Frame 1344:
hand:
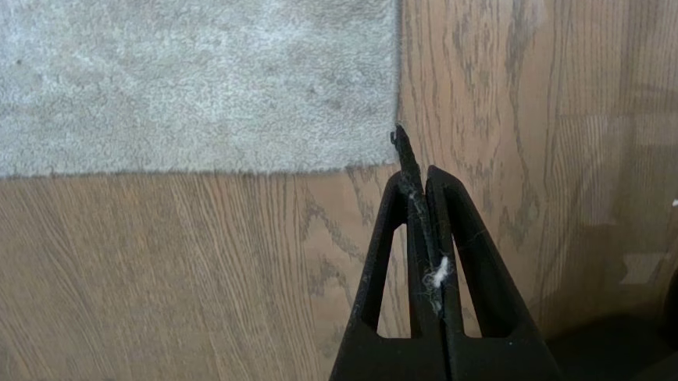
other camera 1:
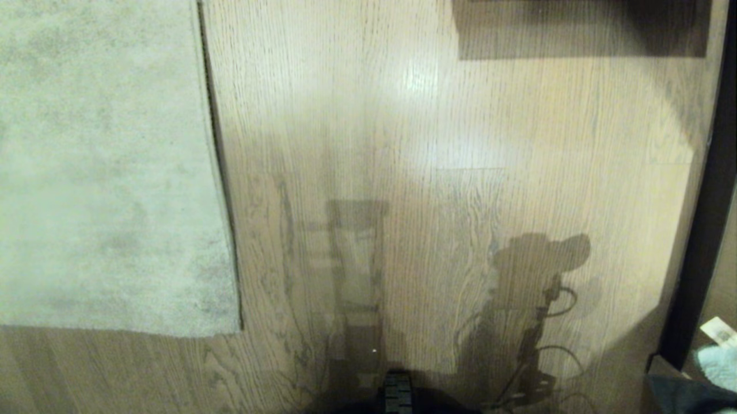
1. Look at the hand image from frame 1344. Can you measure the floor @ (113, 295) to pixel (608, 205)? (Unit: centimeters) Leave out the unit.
55.3
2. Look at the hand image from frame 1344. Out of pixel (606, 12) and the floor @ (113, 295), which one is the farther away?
floor @ (113, 295)
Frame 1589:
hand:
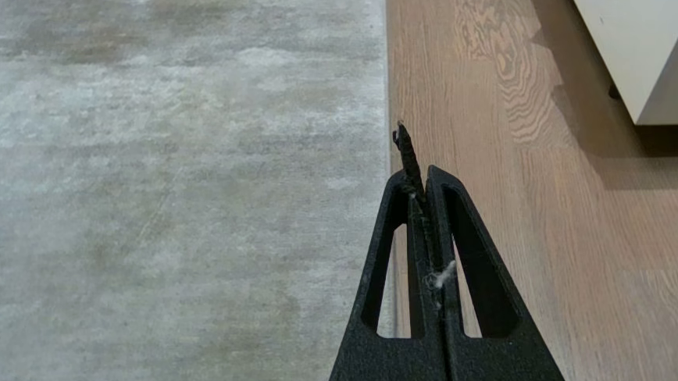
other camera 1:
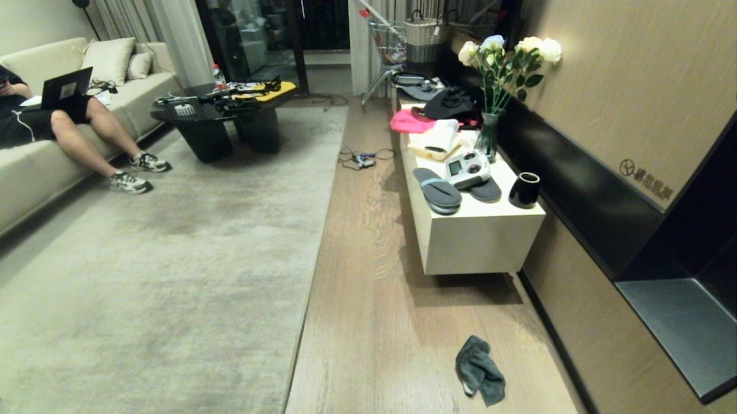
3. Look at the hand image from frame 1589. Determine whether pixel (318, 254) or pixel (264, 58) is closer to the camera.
pixel (318, 254)
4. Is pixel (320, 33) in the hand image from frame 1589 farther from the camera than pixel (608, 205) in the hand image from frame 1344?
Yes.
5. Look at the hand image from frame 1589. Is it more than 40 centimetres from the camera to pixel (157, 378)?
Yes.
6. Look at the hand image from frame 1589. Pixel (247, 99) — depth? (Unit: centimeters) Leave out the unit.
122.2
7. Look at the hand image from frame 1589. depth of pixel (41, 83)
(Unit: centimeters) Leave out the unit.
131.1
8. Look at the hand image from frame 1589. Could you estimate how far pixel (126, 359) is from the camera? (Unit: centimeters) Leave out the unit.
82.3
